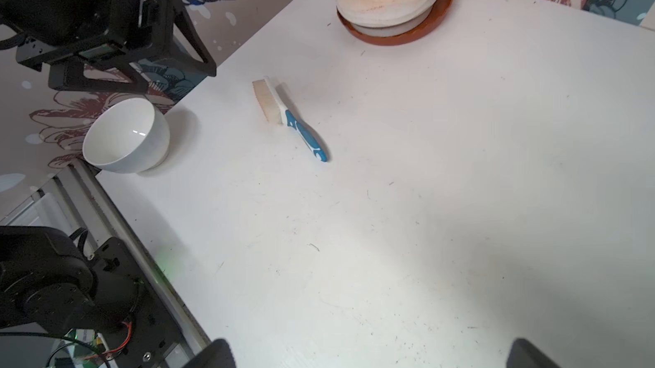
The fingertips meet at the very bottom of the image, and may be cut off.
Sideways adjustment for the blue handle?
8.4 centimetres to the left
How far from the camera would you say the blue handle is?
41.1 centimetres
